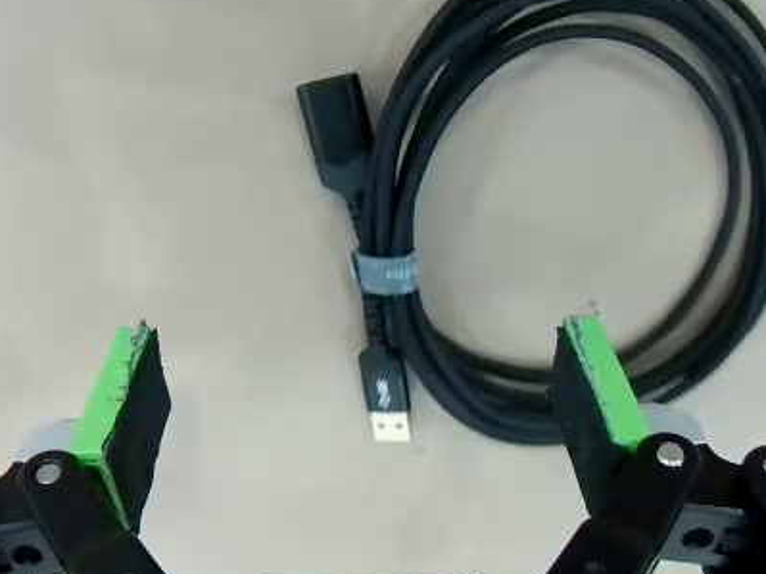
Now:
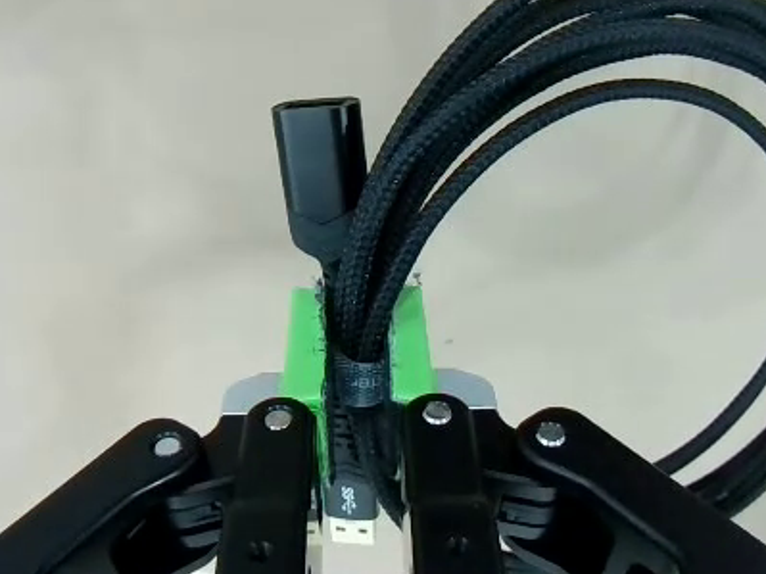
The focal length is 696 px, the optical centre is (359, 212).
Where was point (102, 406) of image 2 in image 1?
out of view
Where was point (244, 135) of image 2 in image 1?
[220, 140]
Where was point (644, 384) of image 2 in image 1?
hidden
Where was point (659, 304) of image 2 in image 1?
hidden
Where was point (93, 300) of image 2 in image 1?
out of view
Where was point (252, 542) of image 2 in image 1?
on the gripper
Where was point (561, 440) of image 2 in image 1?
on the gripper
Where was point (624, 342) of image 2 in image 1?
hidden
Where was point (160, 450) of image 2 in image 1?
on the gripper
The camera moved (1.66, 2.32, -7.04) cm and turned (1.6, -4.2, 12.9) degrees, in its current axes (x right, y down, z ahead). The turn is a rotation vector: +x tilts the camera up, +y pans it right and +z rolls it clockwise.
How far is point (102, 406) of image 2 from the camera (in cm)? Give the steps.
Match in image 1: out of view, so can't triangulate
Depth ≈ 30.1 cm
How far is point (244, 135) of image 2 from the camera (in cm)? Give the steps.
Match in image 1: (220, 140)
Lens distortion: small
Without the rotation = (220, 140) rotated by (-1.6, 4.2, -12.9) degrees = (262, 187)
Disparity in y = 187 - 135 = 52 px
Pixels from centre = 187 - 212 = -25 px
Depth = (focal length × move down - pixels from centre × move ahead) / disparity = (696 × 2.32 - (-25) × (-7.04)) / 52 = (1614.72 - 176) / 52 = 1438.72 / 52 = 27.7 cm
